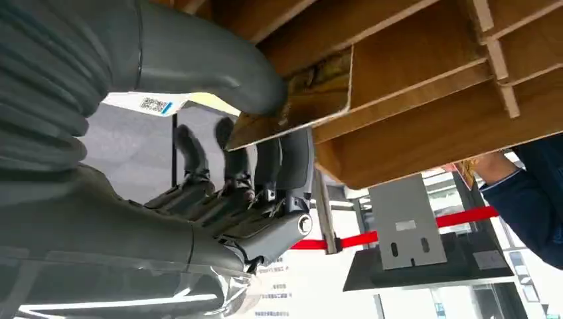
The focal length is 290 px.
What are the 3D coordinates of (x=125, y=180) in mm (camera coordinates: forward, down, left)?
(2679, 177, 1470)

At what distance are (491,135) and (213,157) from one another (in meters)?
2.327

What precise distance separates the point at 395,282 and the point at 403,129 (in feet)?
2.819

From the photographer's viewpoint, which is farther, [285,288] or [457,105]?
[285,288]

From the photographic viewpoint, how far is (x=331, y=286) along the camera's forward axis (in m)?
2.531

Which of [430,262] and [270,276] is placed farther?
[270,276]

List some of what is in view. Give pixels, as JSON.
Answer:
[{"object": "card", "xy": [303, 100]}]

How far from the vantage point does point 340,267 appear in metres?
2.691

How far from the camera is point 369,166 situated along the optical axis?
0.182m

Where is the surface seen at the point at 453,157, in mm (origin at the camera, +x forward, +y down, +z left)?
(151, -2, -90)

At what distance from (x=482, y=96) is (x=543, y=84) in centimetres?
2.3

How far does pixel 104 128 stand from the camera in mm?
1816

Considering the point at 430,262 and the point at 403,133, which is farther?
the point at 430,262

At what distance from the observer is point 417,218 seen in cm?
92.9

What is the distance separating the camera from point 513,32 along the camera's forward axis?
4.71 inches

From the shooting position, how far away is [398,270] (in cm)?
89.8

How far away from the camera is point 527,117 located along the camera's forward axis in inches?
5.22

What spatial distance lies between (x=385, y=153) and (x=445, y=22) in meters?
0.076
